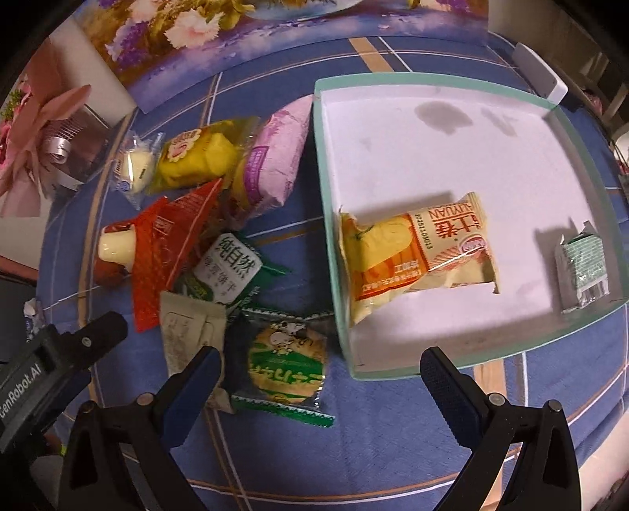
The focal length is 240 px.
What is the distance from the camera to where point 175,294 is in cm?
15.0

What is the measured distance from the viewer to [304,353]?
0.133m

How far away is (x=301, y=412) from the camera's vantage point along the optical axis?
5.13 inches

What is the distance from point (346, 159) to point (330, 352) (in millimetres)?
141

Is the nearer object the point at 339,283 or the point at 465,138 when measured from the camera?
the point at 339,283

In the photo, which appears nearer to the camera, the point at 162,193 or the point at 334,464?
the point at 334,464

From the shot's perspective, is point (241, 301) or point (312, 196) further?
point (312, 196)

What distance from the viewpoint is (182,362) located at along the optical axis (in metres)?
0.140

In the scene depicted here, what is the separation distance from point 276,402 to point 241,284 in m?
0.076

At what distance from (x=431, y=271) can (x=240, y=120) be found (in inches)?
7.29

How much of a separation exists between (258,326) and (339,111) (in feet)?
0.625

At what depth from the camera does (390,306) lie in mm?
147

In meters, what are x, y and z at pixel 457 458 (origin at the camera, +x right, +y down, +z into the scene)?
(0.102, 0.133, 0.117)

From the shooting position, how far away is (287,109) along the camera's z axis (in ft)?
0.466

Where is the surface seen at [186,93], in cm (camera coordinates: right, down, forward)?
(-20.3, -28.2, 24.9)

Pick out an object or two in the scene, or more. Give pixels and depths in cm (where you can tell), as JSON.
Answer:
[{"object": "green-and-white packet", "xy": [228, 271], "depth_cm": 14.7}, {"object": "purple packet", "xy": [271, 157], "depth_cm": 13.6}, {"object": "white remote-like box", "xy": [541, 74]}, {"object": "yellow-orange snack packet", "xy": [416, 251], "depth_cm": 11.3}, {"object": "beige packet", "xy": [188, 330], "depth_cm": 13.8}, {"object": "floral painting", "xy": [220, 35]}]

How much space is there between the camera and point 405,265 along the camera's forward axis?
0.112 m

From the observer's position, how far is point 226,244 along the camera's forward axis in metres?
0.151
